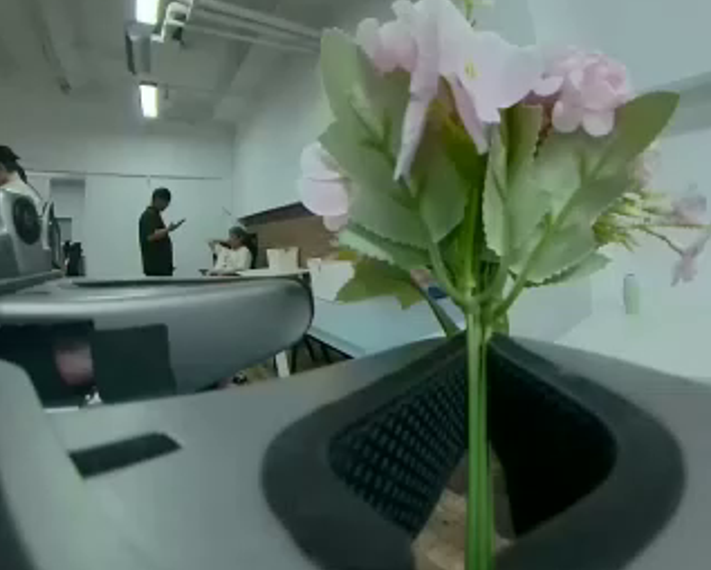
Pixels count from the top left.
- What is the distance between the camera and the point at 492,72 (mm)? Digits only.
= 81
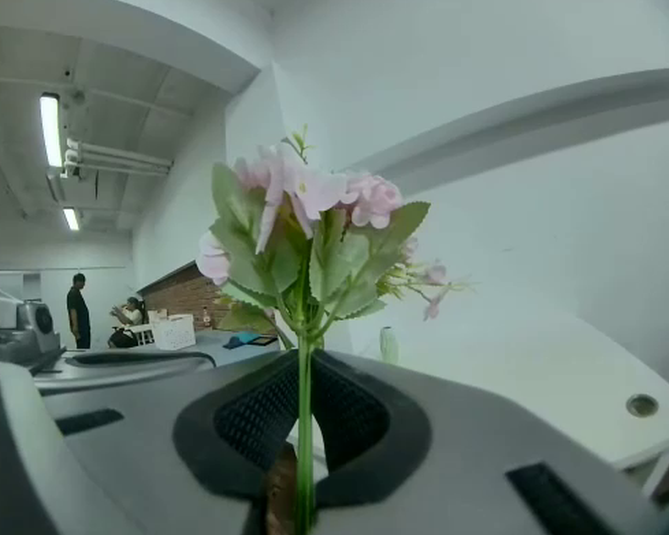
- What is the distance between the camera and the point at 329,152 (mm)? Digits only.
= 764
